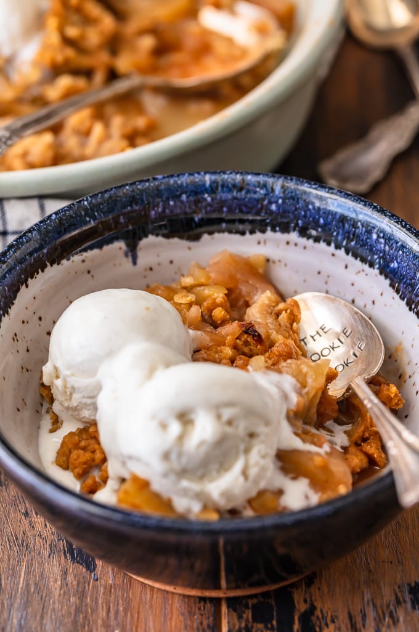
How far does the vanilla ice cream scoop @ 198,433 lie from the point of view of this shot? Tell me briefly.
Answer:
31.3 cm or so.
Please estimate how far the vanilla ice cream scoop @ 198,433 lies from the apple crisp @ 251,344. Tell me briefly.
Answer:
Approximately 6.2 cm.
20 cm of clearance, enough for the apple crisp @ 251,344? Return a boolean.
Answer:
true
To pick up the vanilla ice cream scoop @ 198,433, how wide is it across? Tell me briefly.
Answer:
The vanilla ice cream scoop @ 198,433: about 5.6 cm.
